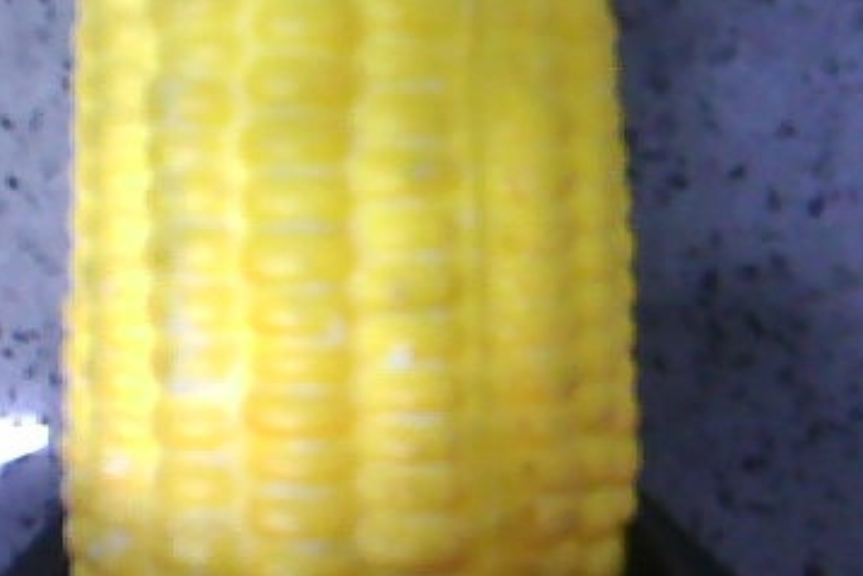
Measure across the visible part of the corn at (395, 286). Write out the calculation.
Physical size ≈ 4.4 cm
Opposite edges: (75, 286), (632, 286)
Size in the image = 632 - 75 = 557 px
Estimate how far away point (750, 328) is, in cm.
13.4
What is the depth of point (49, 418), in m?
0.132
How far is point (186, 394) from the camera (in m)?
0.083
